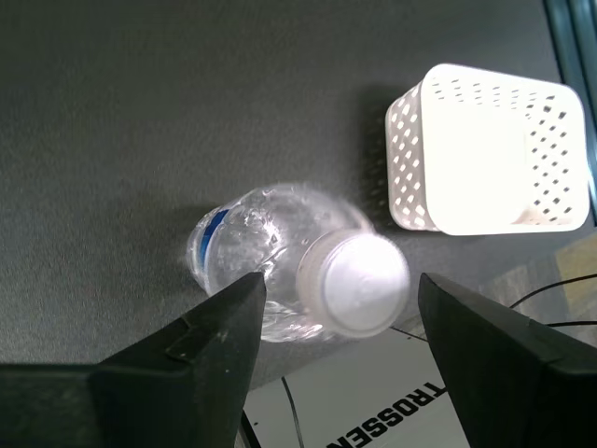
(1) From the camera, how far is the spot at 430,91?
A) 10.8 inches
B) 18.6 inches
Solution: A) 10.8 inches
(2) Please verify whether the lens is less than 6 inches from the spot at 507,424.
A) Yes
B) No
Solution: A) Yes
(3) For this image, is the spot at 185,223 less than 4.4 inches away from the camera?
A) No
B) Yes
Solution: A) No
